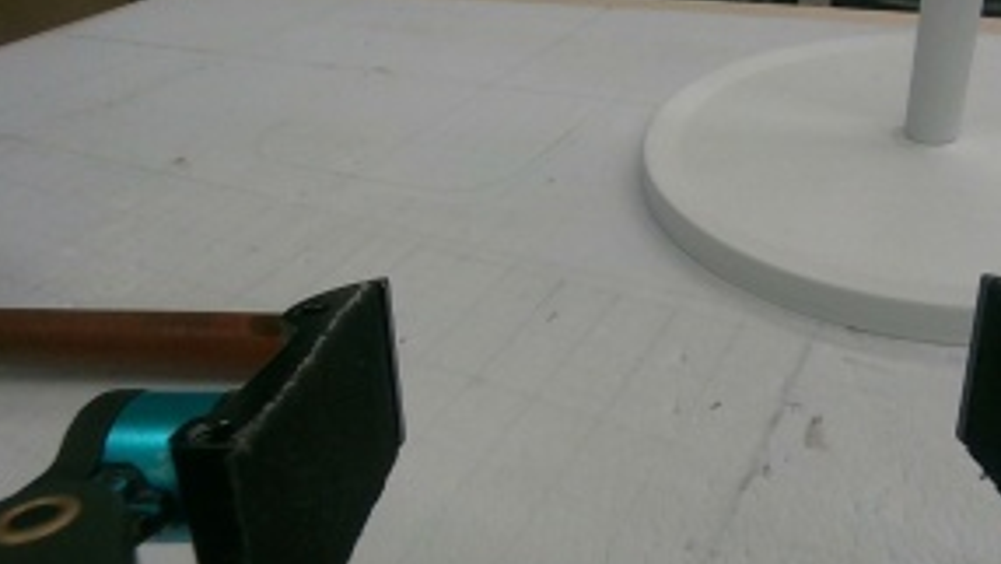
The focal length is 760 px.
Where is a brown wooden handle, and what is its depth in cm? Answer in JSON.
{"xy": [201, 345], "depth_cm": 20.5}
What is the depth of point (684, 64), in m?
0.382
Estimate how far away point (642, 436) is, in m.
0.186
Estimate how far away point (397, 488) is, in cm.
17.9
